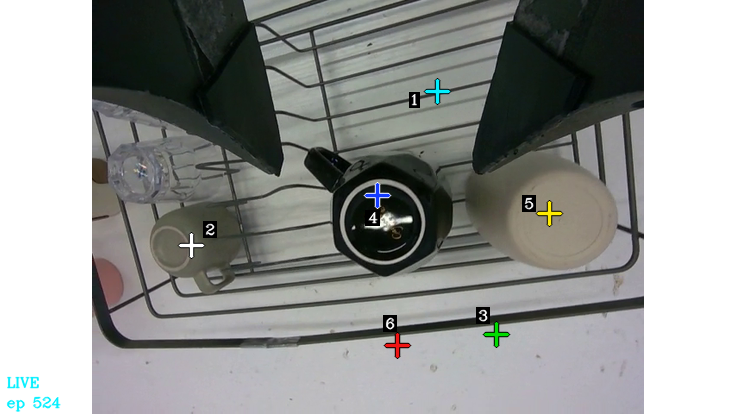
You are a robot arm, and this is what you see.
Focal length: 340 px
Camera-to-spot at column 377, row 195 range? 7.1 inches
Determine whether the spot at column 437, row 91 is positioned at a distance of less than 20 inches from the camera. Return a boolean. true
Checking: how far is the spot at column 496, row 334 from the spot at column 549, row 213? 7.5 inches
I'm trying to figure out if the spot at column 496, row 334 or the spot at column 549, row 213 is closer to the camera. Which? the spot at column 549, row 213
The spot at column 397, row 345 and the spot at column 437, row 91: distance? 9.7 inches
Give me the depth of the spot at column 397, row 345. 13.3 inches
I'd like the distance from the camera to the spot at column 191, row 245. 11.0 inches
